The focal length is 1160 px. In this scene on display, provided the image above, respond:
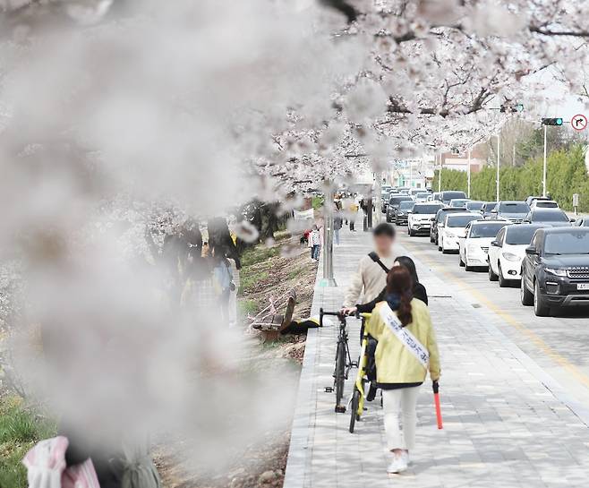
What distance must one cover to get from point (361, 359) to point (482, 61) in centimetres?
331

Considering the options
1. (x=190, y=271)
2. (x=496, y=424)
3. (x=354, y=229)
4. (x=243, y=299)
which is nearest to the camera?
(x=496, y=424)

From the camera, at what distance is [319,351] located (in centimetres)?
1426

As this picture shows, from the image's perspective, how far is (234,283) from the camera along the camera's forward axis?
16.6 m

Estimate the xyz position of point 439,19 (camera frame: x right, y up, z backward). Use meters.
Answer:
(0.86, 1.33, -6.83)

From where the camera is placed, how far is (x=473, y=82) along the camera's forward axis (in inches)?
547

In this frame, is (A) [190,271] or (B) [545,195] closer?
(A) [190,271]

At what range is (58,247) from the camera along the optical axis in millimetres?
8719

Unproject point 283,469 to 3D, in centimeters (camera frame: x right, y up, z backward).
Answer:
(-8, -169, -865)

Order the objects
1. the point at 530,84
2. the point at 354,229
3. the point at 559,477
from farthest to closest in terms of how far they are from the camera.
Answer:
the point at 354,229 → the point at 530,84 → the point at 559,477

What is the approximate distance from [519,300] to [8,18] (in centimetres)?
1796

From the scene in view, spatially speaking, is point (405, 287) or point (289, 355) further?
point (289, 355)

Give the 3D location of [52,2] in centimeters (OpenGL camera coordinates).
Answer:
(-117, 117, -558)

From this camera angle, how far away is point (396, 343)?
788 cm

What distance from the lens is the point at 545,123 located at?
2917 centimetres

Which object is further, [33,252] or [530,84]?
[530,84]

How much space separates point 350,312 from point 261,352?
6.41m

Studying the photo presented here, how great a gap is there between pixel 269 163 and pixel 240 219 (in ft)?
59.1

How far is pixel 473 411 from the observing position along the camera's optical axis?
1037cm

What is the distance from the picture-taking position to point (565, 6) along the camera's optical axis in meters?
7.87

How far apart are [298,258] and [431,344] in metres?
30.5

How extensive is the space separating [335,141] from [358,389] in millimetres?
8405

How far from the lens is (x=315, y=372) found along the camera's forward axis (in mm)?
12586
